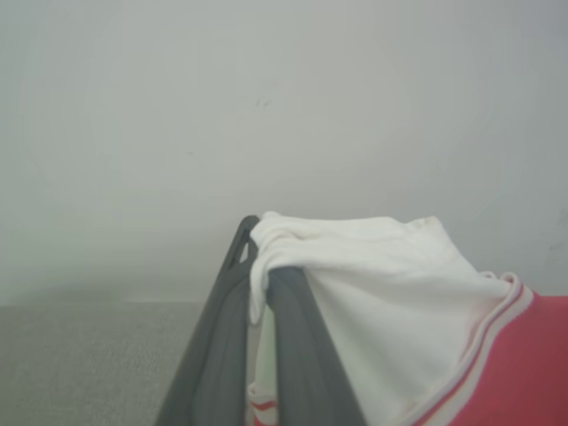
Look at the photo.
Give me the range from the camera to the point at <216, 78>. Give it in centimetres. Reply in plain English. The range from the camera to the point at <216, 78> is 42.2 centimetres.
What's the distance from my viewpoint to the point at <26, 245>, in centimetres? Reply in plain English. The point at <26, 245> appears at a camera distance of 53.8 centimetres.
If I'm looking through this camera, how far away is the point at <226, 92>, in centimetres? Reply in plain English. From where the picture was taken, the point at <226, 92> is about 43.2 centimetres away.
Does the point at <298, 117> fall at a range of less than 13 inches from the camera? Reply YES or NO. NO
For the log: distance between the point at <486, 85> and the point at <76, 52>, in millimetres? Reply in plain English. The point at <76, 52> lies at a distance from the point at <486, 85> of about 627 millimetres.
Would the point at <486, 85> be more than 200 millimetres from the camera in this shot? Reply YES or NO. YES
